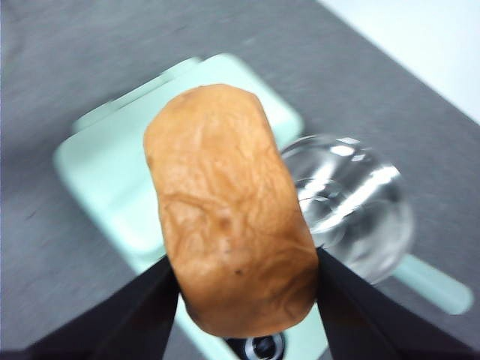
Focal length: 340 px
What's the minimum gripper opening that fits around the potato? 1.8 in
From the image, estimate how long the potato really is. 3.4 in
